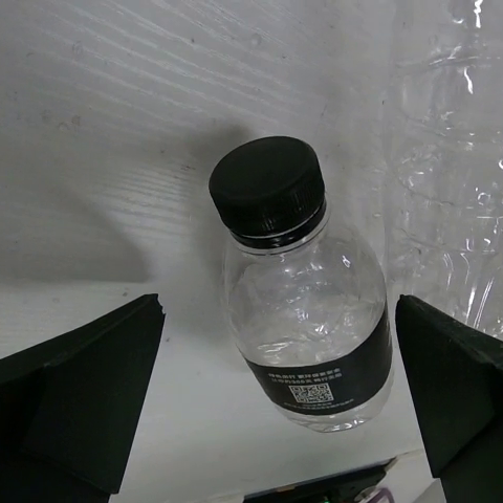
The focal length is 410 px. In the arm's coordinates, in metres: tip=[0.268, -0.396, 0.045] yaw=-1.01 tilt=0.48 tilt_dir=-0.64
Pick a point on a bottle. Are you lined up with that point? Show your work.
Bottle: pixel (307, 316)
Spot straight below the gripper: (277, 302)
Error right in the image ≈ 0.003 m
Error up in the image ≈ 0.007 m (measured parallel to the ground, though from here the point appears below the landing spot)
Image right, in the arm's axes = (cos(yaw), sin(yaw)) = (cos(-1.01), sin(-1.01)) = (0.532, -0.847)
Image up, in the arm's axes = (-sin(yaw), cos(yaw)) = (0.847, 0.532)
Move = error right × image right + error up × image up = 0.003 × (0.532, -0.847) + 0.007 × (0.847, 0.532) = (0.008, 0.001) m
Target = tip + move = (0.268, -0.396) + (0.008, 0.001) = (0.276, -0.395) m
Length of the move = √(0.008² + 0.001²) = 0.008 m
Lined up (within 0.02 m)? 0.008 < 0.02, so yes
